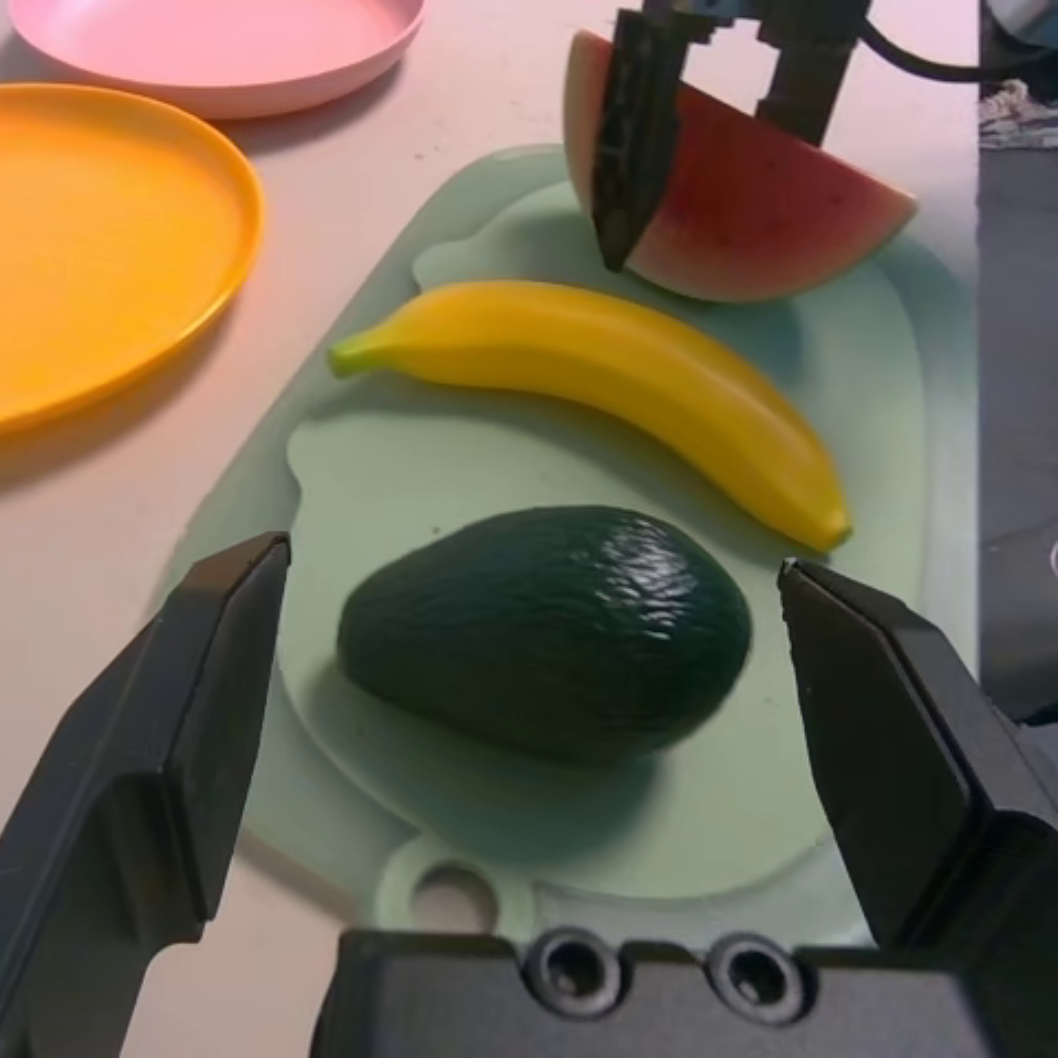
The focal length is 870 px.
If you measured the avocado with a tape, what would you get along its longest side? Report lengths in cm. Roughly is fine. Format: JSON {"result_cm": 8}
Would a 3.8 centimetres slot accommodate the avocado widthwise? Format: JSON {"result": false}
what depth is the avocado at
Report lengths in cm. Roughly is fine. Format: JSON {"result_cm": 17}
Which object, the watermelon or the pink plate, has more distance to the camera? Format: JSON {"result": "pink plate"}
